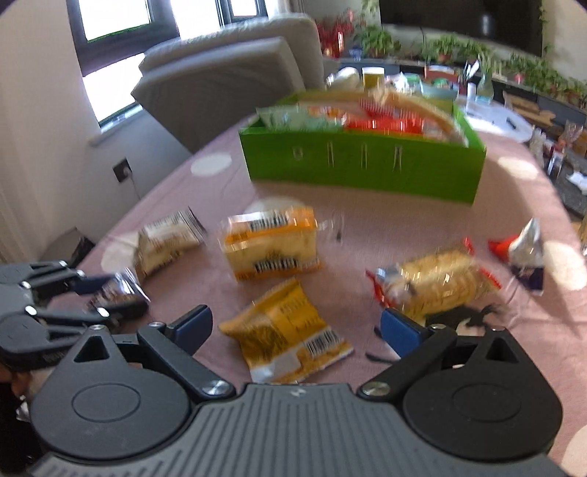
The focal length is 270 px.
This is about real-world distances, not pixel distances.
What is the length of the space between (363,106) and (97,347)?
39.7 centimetres

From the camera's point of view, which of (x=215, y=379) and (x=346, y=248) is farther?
(x=346, y=248)

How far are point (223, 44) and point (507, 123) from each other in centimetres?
97.9

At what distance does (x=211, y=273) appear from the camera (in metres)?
0.236

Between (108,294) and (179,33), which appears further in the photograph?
(179,33)

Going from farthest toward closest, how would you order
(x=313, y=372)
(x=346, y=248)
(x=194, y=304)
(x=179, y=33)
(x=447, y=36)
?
(x=447, y=36)
(x=179, y=33)
(x=346, y=248)
(x=194, y=304)
(x=313, y=372)

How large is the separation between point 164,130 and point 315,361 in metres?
1.386

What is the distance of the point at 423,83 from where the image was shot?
890 mm

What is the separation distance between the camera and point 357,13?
172.4 centimetres

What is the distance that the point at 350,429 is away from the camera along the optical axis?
4.4 cm

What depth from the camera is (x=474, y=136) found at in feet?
0.795

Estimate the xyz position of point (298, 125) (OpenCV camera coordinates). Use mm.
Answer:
(3, -145, 311)

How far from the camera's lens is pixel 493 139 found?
1.208 feet

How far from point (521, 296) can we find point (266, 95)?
681mm

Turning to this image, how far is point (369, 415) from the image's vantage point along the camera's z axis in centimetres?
4.7

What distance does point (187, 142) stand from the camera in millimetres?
925

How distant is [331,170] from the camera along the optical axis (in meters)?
0.296

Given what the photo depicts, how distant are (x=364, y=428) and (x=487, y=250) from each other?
236 millimetres

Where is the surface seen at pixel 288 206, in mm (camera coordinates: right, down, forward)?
(-8, -41, 293)

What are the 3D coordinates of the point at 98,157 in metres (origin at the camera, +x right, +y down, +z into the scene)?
(-0.813, -0.355, 0.867)

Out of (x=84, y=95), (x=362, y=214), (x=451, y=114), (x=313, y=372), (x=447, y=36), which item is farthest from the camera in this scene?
(x=447, y=36)

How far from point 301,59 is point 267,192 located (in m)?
0.510

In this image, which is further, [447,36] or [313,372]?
[447,36]
